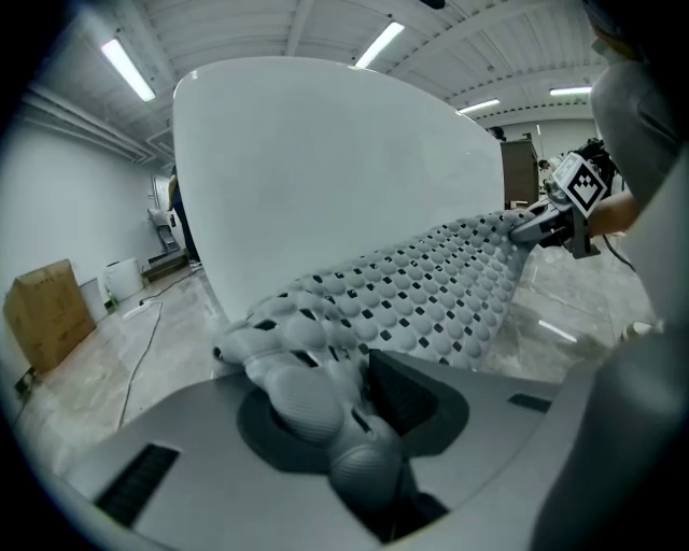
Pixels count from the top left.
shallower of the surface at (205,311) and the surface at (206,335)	the surface at (206,335)
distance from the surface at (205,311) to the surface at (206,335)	0.48 m
